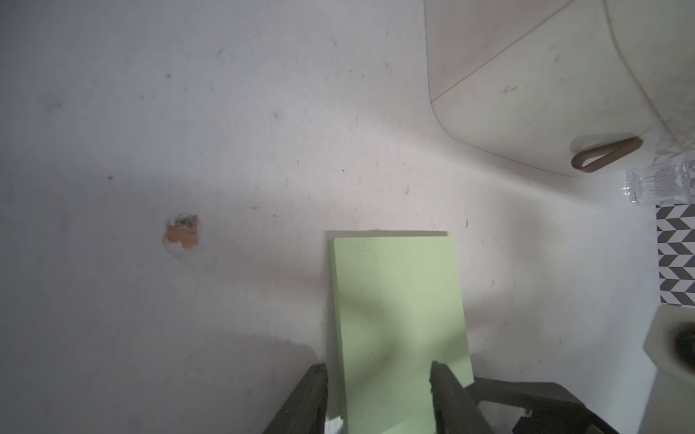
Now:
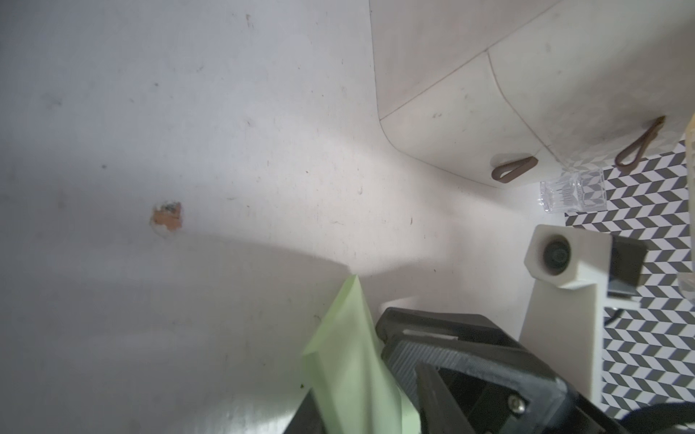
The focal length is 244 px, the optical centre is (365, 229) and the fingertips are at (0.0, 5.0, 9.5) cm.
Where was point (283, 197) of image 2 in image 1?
[315, 202]
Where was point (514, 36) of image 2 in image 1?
out of view
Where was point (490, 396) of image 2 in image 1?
out of view
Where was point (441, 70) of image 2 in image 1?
[521, 25]
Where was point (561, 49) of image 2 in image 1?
out of view
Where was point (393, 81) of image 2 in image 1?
[451, 50]
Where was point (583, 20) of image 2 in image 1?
out of view
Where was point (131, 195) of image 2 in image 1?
[141, 208]
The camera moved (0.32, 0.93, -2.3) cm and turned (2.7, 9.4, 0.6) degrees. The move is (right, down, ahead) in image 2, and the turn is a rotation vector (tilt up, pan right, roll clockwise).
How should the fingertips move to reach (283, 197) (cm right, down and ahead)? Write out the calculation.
Match in image 1: (315, 202)
Lens distortion: small
Corrected for the turn = (315, 202) rotated by (-2.7, -9.4, -0.6) degrees = (271, 213)
Parallax in y = 213 - 197 = 16 px
Pixels from centre = 213 - 229 = -16 px
Depth = (focal length * move down - pixels from centre * move ahead) / parallax = (244 * 0.93 - (-16) * (-2.3)) / 16 = (226.92 - 36.8) / 16 = 190.12 / 16 = 11.9 cm
Right of the camera = (x - centre x) * depth / focal length = (283 - 365) * 11.9 / 244 = -4.0 cm
Down from the camera = (y - centre y) * depth / focal length = (197 - 229) * 11.9 / 244 = -1.6 cm
Offset = (right, down, depth) - fingertips = (-4.0, -1.6, 11.9) - (0.0, 5.0, 9.5) = (-4.0, -6.6, 2.4) cm
Would the fingertips close on that exact spot? no
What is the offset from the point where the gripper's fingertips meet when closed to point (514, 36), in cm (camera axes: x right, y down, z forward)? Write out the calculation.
Match in image 1: out of view, so can't triangulate
Estimated depth ≈ 11.2 cm
Right of the camera ≈ 6.8 cm
Down from the camera ≈ -8.4 cm
Offset = (right, down, depth) - fingertips = (6.8, -8.4, 11.2) - (0.0, 5.0, 9.5) = (6.8, -13.4, 1.7) cm
Would the fingertips close on that exact spot? no
